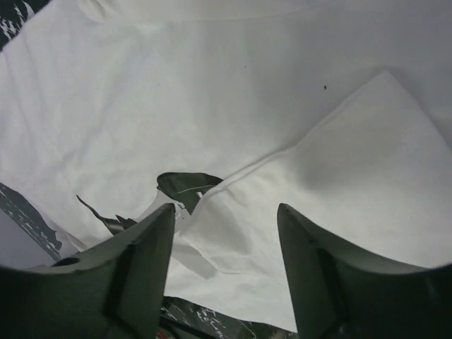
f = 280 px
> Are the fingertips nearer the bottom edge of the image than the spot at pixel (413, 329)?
No.
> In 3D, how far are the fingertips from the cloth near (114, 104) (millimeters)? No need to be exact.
Something like 118 mm.
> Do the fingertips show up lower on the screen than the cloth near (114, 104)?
Yes.
